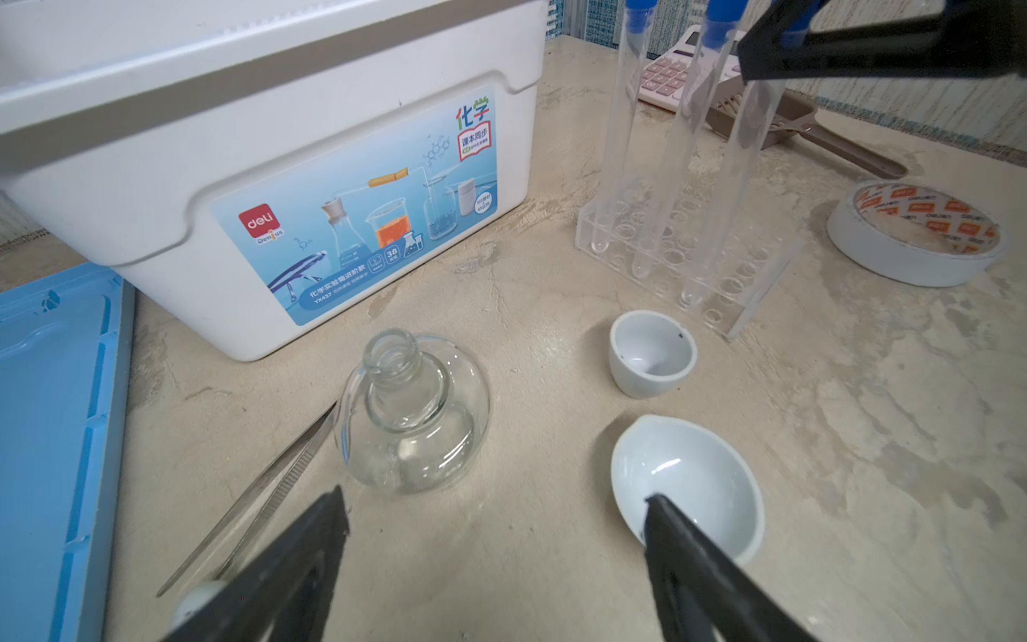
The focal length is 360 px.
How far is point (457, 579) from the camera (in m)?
0.17
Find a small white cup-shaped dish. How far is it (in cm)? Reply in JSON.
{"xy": [654, 351], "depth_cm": 22.0}
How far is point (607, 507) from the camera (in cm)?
18.5
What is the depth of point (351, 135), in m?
0.20
